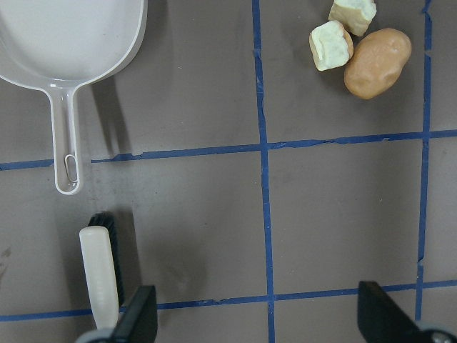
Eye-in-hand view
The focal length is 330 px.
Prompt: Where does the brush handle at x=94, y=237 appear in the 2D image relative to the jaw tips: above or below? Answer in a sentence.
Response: The brush handle at x=94, y=237 appears above the jaw tips in the 2D image.

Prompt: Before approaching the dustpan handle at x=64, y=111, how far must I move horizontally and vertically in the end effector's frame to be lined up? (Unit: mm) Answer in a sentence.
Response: It's 216 millimetres left and 104 millimetres up.

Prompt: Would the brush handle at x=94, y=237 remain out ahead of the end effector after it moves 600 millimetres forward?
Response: no

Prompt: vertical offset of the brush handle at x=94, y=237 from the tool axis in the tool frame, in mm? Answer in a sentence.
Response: The gripper should go 61 millimetres down.

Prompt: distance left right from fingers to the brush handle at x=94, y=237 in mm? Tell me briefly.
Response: Best guess: 193 millimetres left.

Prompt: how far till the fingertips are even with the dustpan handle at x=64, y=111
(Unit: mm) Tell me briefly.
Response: Still 259 millimetres.

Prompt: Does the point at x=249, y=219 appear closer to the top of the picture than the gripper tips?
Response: Yes.

